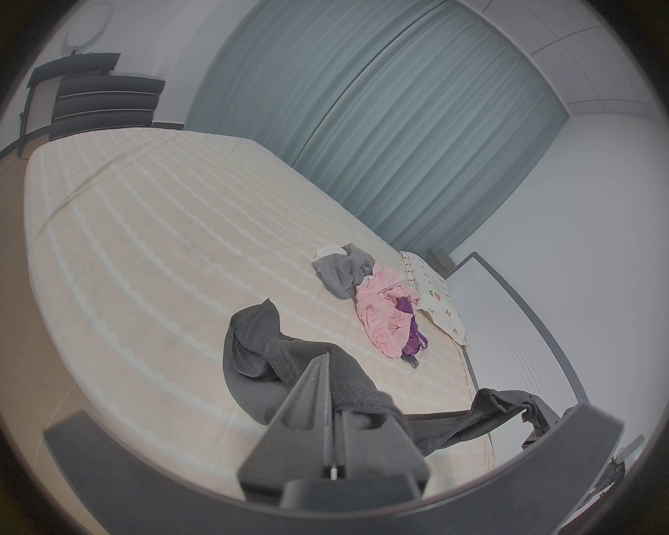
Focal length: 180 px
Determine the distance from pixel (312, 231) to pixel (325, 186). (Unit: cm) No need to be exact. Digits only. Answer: 105
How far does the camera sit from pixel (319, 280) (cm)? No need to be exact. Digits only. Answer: 52
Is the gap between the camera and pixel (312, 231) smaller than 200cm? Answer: yes
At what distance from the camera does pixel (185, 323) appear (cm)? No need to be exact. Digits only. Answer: 23
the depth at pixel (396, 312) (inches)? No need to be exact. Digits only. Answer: 22
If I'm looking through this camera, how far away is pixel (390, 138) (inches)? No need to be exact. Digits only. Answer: 50
